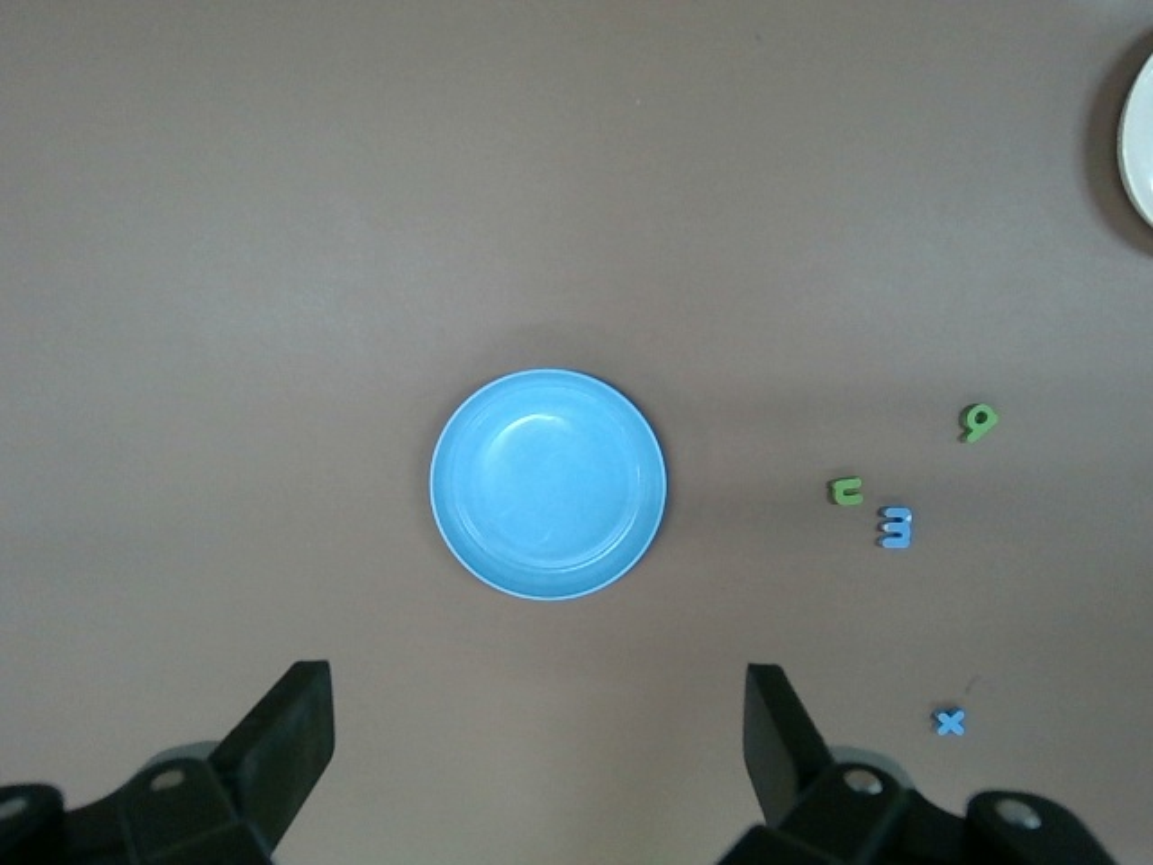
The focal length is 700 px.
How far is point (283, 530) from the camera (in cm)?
62.0
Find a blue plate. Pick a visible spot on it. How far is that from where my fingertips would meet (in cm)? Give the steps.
Where the fingertips would meet: at (538, 704), depth ≈ 16.4 cm
Blue plate: at (546, 482), depth ≈ 61.0 cm
Forward = object depth - fingertip depth = 61.0 - 16.4 = 44.6 cm
Right of the fingertips ≈ -2.1 cm
Down from the fingertips ≈ -2.6 cm
Distance = sqrt(forward^2 + right^2 + down^2) = sqrt(44.6^2 + (-2.1)^2 + (-2.6)^2) = 44.7 cm
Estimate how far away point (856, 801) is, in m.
0.101
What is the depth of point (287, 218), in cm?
58.3
